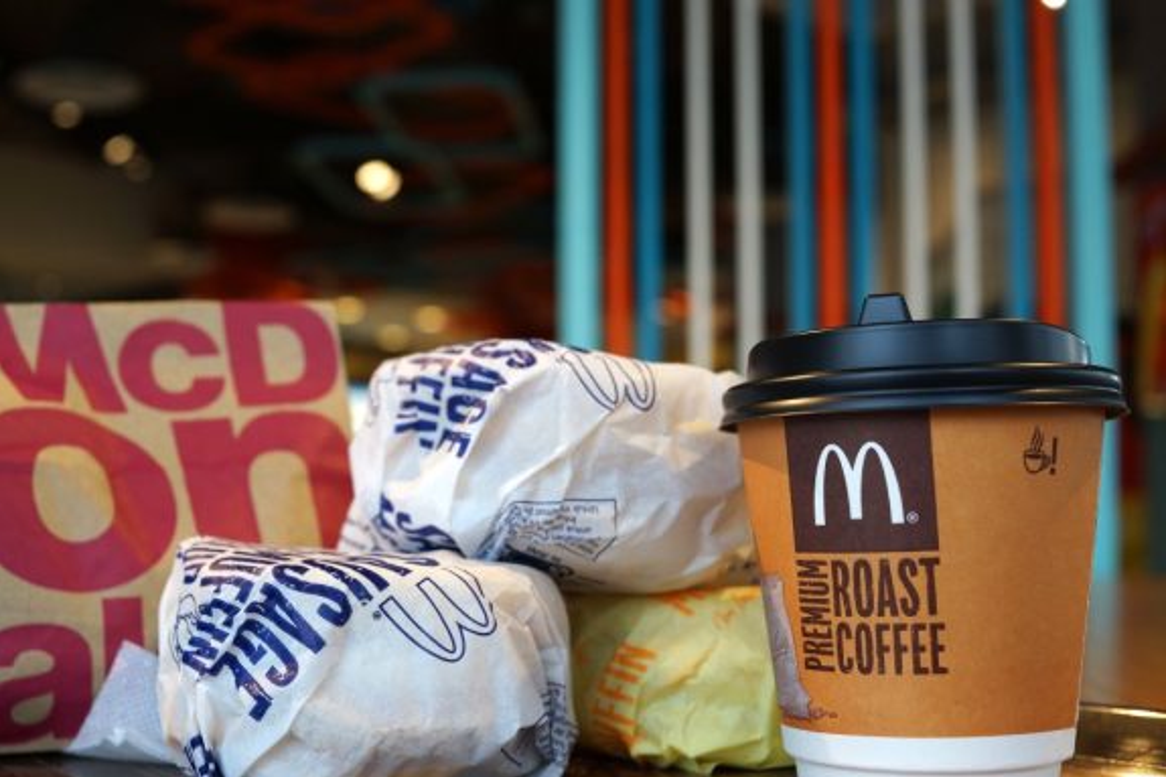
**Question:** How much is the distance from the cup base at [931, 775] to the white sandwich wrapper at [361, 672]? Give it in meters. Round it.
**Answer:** ~0.13 m

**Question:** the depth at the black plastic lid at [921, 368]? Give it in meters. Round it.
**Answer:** ~0.47 m

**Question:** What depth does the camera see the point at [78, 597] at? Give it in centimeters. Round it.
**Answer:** ~61 cm

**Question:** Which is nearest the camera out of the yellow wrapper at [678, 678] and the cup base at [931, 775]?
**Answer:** the cup base

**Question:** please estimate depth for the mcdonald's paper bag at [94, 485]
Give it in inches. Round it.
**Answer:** ~25 in

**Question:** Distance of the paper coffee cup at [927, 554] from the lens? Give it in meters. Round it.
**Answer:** ~0.47 m

